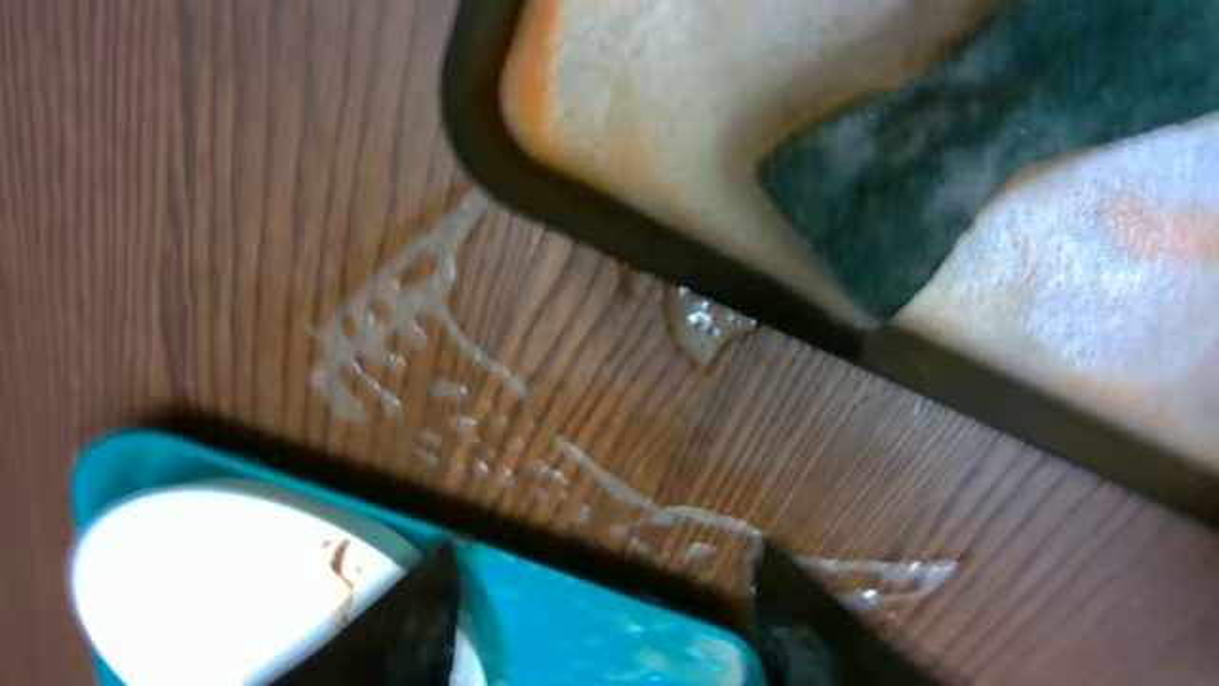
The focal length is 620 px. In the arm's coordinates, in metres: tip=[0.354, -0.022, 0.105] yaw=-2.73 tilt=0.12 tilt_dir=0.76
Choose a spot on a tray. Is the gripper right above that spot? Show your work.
Tray: pixel (547, 197)
Where the gripper would land: (645, 290)
Offset right in the image: about -0.026 m
Offset up in the image: about 0.033 m
Image right, in the arm's axes = (cos(yaw), sin(yaw)) = (cos(-2.73), sin(-2.73)) = (-0.916, -0.400)
Image up, in the arm's axes = (-sin(yaw), cos(yaw)) = (0.400, -0.916)
Move = offset right * image right + offset up * image up = -0.026 * (-0.916, -0.400) + 0.033 * (0.400, -0.916) = (0.037, -0.020) m
Target = tip + move = (0.354, -0.022) + (0.037, -0.020) = (0.391, -0.042) m
Length of the move = sqrt(0.037^2 + (-0.020)^2) = 0.042 m
Lined up (within 0.02 m)? 0.042 >= 0.02, so no
